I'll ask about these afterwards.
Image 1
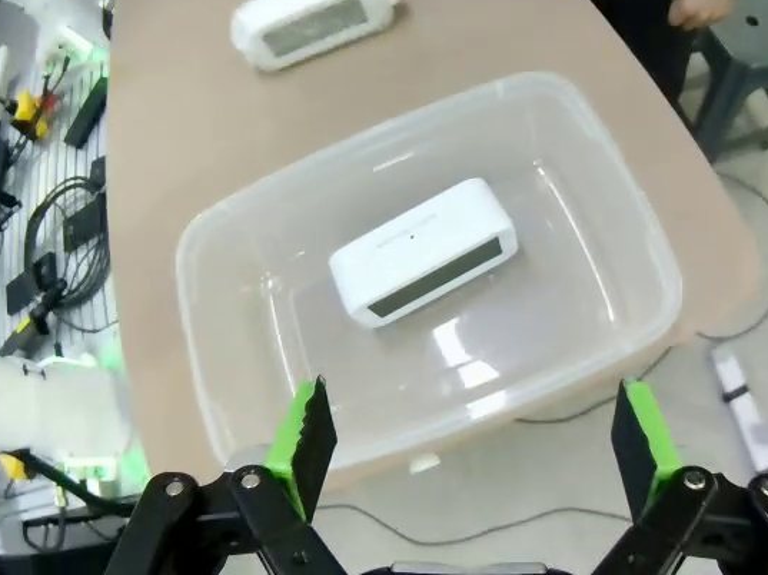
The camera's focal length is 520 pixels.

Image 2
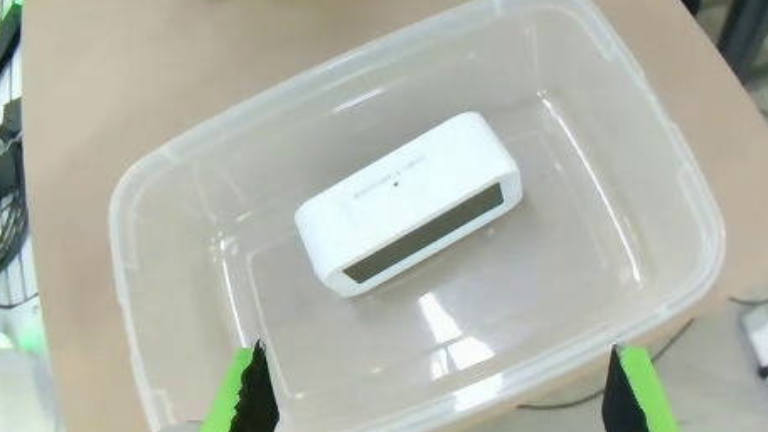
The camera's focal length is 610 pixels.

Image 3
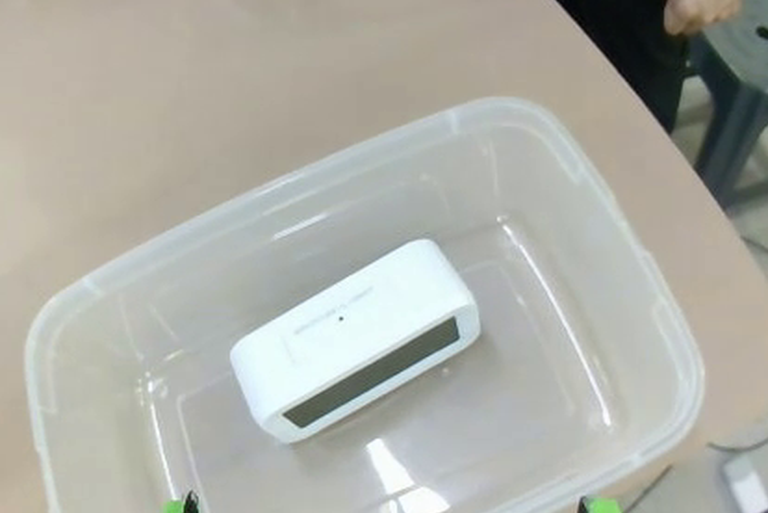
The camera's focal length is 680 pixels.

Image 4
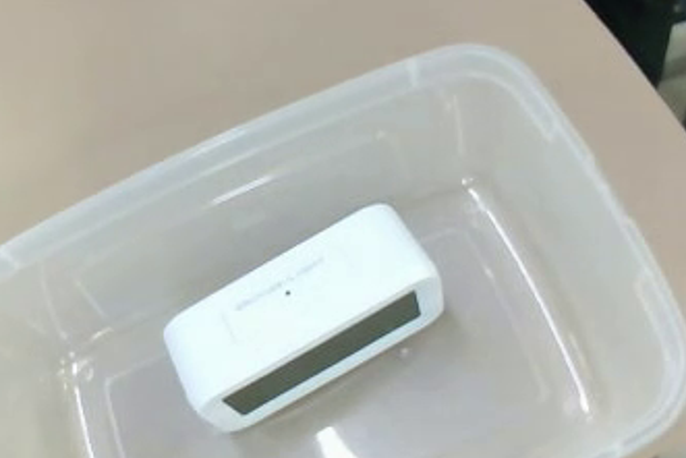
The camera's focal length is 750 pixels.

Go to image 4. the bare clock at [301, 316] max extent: 13 cm
